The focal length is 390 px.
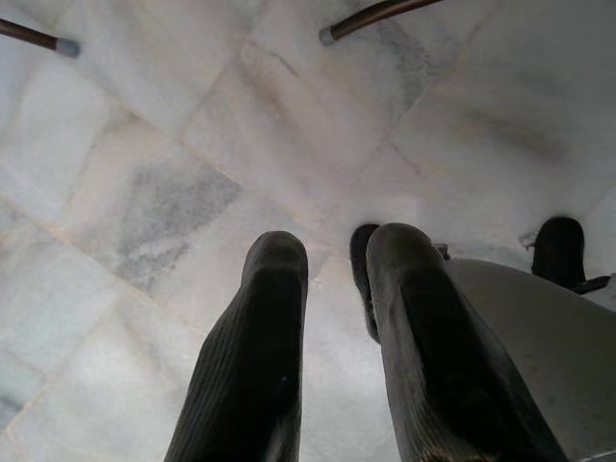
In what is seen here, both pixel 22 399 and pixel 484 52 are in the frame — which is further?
pixel 22 399

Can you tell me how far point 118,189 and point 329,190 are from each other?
366 millimetres

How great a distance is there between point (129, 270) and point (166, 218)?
115mm

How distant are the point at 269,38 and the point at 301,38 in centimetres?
5.5

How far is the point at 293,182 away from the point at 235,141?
120 mm

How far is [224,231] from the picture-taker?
671 millimetres

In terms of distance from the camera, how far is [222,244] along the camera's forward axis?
2.209ft

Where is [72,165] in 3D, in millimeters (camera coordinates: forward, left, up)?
(681, 418, 114)

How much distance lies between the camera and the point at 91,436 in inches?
28.20

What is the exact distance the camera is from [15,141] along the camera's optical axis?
685 millimetres

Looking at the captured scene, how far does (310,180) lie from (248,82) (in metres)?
0.195

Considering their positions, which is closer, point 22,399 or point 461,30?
point 461,30

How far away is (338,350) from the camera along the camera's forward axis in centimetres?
67.4

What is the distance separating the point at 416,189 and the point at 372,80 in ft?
0.635

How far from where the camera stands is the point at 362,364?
2.208 ft

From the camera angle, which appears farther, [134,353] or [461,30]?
[134,353]

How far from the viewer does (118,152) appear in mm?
674

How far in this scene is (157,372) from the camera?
0.698 m

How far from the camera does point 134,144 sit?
0.672 meters

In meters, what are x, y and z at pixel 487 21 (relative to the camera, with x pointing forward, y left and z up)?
(0.628, -0.285, 0.337)

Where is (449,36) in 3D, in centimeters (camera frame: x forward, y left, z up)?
(63.2, -22.5, 31.6)
